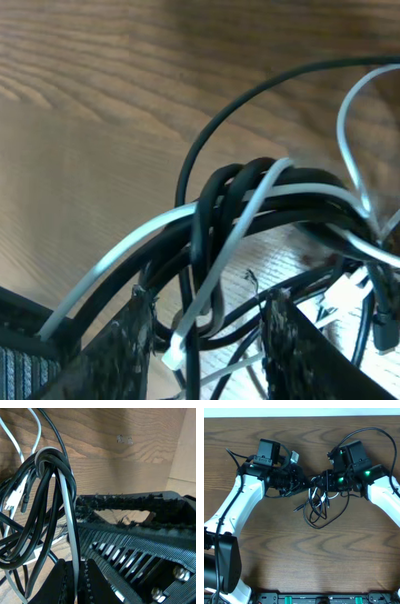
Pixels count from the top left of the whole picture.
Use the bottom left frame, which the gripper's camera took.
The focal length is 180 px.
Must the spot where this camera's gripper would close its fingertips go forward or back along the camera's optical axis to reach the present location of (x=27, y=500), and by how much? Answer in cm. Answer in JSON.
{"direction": "forward", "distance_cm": 11.7}

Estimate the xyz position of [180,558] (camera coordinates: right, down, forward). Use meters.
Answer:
(0.039, 0.025, 0.089)

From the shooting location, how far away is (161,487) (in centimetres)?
81.7

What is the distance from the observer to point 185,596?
95mm

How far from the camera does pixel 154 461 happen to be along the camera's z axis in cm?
63.3

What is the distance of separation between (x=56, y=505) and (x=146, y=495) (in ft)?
0.218

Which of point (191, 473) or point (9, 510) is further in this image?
point (191, 473)

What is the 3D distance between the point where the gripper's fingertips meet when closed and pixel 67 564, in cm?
1.3

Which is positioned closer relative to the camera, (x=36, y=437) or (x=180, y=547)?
(x=180, y=547)

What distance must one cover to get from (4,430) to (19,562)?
145 millimetres

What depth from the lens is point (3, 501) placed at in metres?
0.182

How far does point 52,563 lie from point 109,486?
0.691 feet

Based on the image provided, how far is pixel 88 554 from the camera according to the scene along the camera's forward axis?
105 millimetres

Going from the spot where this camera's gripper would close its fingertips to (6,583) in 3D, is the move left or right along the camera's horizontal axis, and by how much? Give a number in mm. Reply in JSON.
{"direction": "left", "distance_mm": 121}

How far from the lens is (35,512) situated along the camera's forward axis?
10.8cm

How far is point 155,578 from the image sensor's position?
0.342ft

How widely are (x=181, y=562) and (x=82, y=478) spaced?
10.05 inches

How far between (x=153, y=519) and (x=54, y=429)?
17.9 cm

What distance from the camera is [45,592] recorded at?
0.193 ft

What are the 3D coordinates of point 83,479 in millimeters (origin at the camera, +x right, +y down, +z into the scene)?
(-27, -49, 327)

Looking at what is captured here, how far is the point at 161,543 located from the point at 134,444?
0.418 m

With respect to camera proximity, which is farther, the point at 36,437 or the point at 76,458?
the point at 76,458

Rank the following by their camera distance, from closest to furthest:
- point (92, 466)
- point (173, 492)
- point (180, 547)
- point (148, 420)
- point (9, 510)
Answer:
point (180, 547) → point (173, 492) → point (9, 510) → point (92, 466) → point (148, 420)

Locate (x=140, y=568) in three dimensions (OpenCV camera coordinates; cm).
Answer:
(2.4, 3.6, 10.5)

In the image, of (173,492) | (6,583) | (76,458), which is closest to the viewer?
(173,492)

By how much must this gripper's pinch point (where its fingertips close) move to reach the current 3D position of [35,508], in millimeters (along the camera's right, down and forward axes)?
(-26, -32, 13)

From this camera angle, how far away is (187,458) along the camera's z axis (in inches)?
31.97
